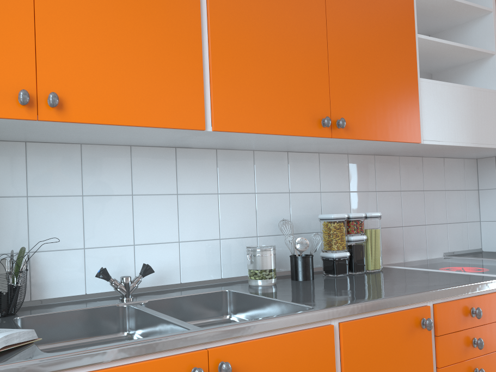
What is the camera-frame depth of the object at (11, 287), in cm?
148.8
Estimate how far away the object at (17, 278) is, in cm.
150.6
